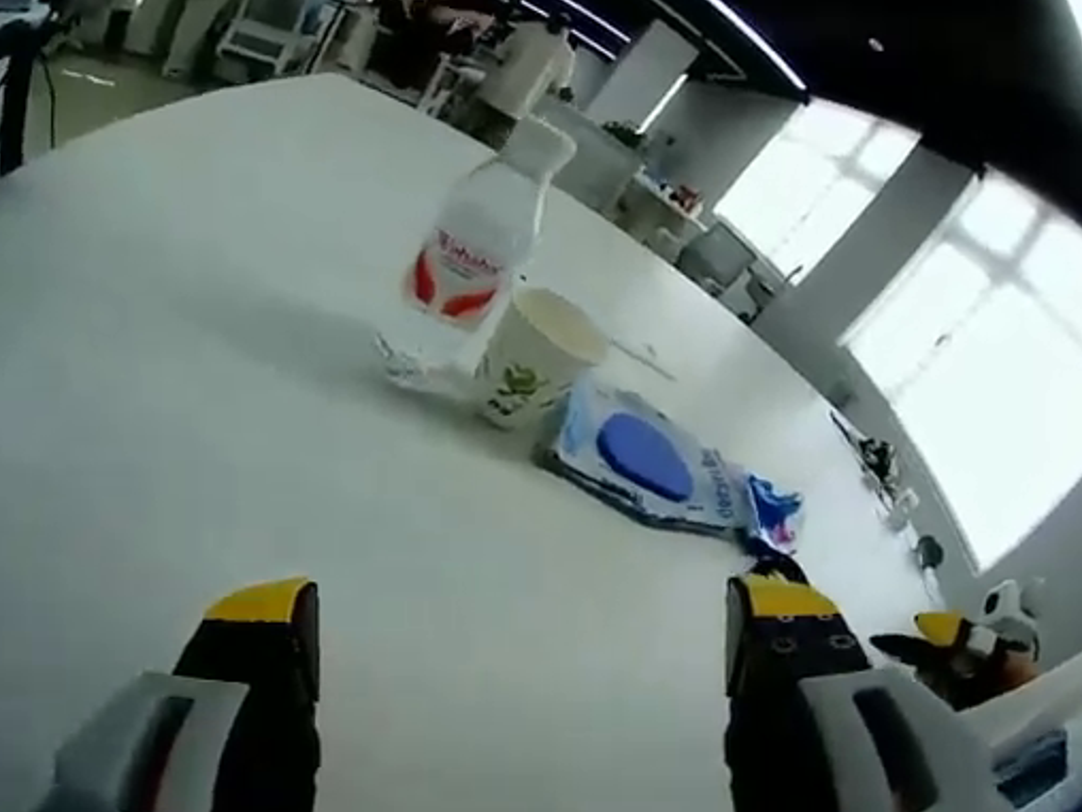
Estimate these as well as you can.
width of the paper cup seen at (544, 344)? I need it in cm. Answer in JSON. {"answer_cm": 5.7}
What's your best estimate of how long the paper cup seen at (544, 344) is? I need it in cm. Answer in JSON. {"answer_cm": 9.7}
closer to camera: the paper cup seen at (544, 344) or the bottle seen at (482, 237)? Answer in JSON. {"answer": "bottle"}
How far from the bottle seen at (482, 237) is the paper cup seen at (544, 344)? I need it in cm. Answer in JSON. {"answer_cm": 7.3}
